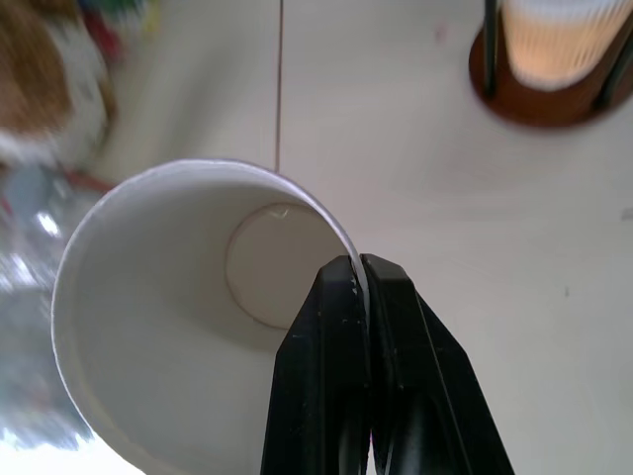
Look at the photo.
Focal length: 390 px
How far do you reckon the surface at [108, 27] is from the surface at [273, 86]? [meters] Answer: 0.178 m.
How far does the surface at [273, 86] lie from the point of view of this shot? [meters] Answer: 0.309 m.
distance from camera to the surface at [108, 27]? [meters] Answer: 0.352 m.
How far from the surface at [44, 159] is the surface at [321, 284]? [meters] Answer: 0.313 m.
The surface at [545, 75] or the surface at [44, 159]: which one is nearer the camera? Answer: The surface at [545, 75].
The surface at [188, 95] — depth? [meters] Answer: 0.337 m.
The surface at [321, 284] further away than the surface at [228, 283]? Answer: No.
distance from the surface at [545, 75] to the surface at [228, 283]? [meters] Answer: 0.214 m.
